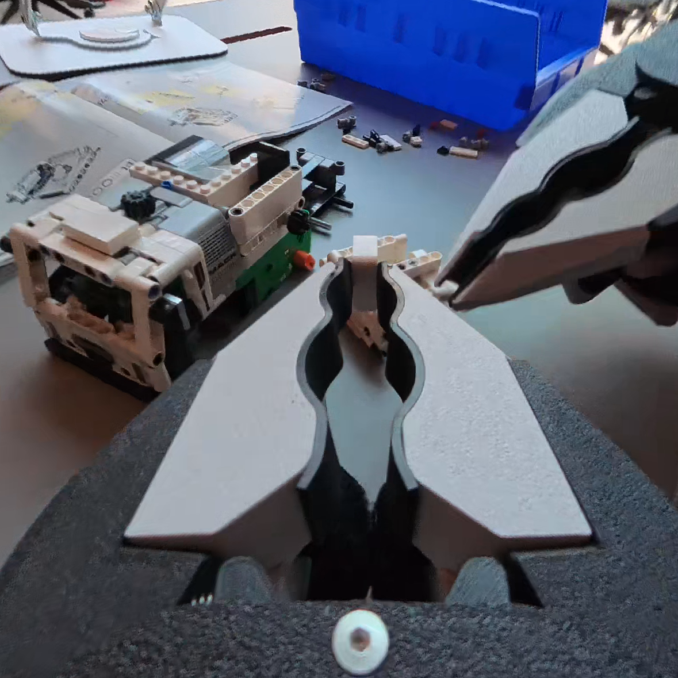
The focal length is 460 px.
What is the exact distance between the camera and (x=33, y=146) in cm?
33.6

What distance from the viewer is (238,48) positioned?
0.560m

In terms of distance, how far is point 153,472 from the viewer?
76mm

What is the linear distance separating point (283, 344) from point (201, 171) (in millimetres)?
178

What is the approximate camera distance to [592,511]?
0.067m

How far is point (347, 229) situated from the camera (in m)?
0.314

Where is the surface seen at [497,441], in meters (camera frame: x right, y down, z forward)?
(0.027, 0.017, 0.077)

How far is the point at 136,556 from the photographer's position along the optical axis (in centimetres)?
6.5

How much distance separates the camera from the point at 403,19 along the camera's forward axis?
0.426 metres

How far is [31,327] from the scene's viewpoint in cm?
24.3

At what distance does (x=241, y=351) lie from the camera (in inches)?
3.94

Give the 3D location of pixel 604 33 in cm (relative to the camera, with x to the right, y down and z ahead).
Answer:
(198.0, -228.9, 322.5)

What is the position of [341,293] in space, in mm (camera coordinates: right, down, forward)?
(1, -13, 122)

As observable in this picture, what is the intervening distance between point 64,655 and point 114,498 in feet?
0.068

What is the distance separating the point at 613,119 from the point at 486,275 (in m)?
0.079
